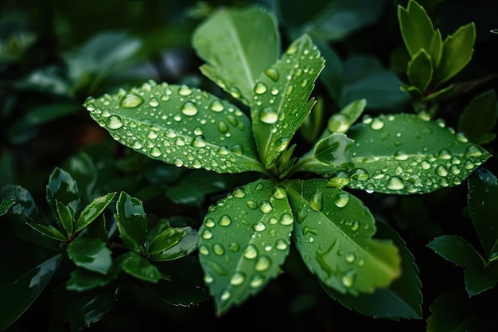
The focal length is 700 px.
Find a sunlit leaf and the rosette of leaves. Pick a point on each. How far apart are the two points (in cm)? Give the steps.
Sunlit leaf: at (178, 127), depth ~ 23.2 cm
Rosette of leaves: at (269, 151), depth ~ 22.8 cm
Difference in the image plane ~ 3.1 cm
Depth difference = 23.2 - 22.8 = 0.4 cm
Total distance = sqrt(difference in the image plane**2 + depth difference**2) = sqrt(3.1**2 + 0.4**2) = 3.1 cm
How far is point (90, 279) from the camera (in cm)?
21.4
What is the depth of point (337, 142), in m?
0.226
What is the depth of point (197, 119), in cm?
23.6
